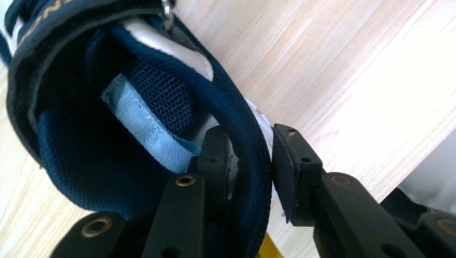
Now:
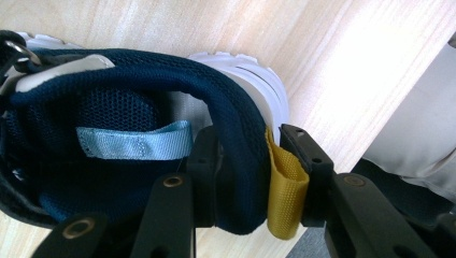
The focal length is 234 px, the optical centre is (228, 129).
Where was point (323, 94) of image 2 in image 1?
[376, 103]
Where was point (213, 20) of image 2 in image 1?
[280, 12]
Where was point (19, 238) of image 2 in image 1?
[43, 205]
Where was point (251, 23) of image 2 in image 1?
[316, 20]
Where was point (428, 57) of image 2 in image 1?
out of view
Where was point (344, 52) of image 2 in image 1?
[405, 63]
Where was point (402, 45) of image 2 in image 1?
out of view
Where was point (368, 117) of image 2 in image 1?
[419, 136]
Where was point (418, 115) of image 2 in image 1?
out of view
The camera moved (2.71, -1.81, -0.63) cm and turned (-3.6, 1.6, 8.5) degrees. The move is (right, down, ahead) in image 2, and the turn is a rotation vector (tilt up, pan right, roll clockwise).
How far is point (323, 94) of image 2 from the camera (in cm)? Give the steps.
Match in image 1: (376, 103)
Lens distortion: small
Corrected for the turn = (376, 103) rotated by (3.6, -1.6, -8.5) degrees = (362, 68)
Parallax in x = 362 - 323 = 39 px
Pixels from centre = 362 - 228 = 134 px
Depth = (focal length * move right - pixels from centre * move ahead) / parallax = (234 * 2.71 - 134 * (-0.63)) / 39 = (634.14 - (-84.42)) / 39 = 718.56 / 39 = 18.4 cm
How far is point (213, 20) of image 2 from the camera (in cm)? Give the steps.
Match in image 1: (280, 12)
Lens distortion: small
Corrected for the turn = (280, 12) rotated by (3.6, -1.6, -8.5) degrees = (255, -13)
Parallax in x = 255 - 213 = 42 px
Pixels from centre = 255 - 228 = 27 px
Depth = (focal length * move right - pixels from centre * move ahead) / parallax = (234 * 2.71 - 27 * (-0.63)) / 42 = (634.14 - (-17.01)) / 42 = 651.15 / 42 = 15.5 cm
